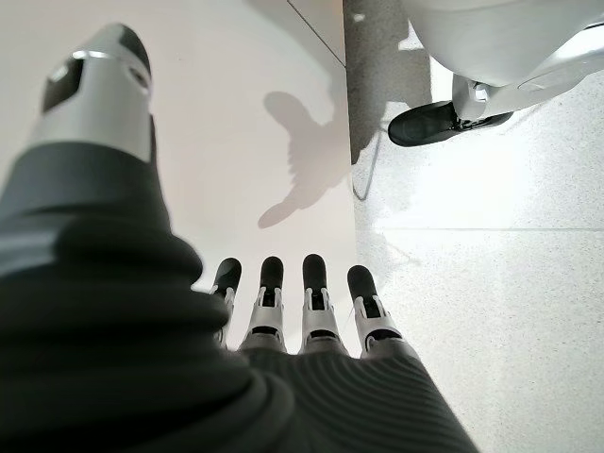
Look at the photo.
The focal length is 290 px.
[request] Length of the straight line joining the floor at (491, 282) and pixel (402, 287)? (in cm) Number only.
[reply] 14.3
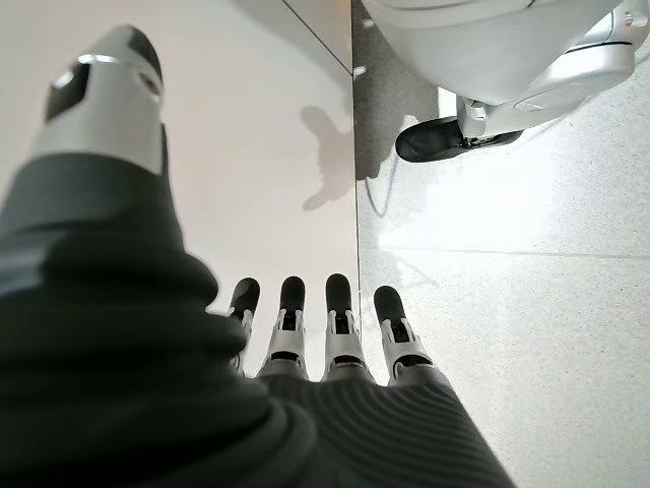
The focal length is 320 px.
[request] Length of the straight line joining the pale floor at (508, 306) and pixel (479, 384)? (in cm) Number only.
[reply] 14.3
